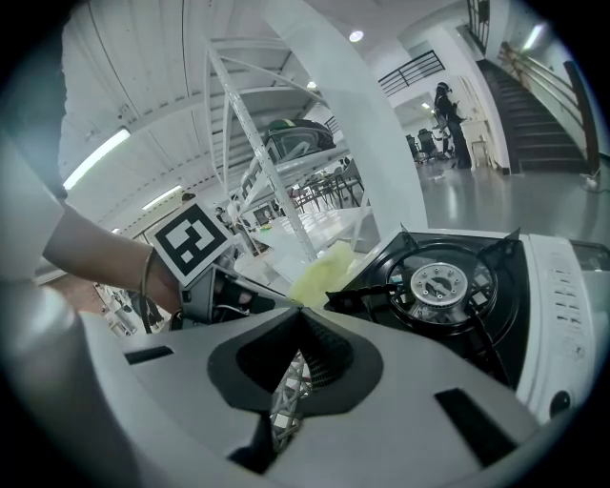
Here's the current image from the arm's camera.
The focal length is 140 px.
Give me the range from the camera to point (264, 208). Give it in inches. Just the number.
101.0
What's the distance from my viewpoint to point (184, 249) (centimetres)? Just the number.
10.6
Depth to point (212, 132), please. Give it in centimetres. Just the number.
112.8
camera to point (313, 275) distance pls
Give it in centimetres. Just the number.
21.0
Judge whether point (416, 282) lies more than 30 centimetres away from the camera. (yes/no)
No
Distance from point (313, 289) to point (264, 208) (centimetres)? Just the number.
254.2
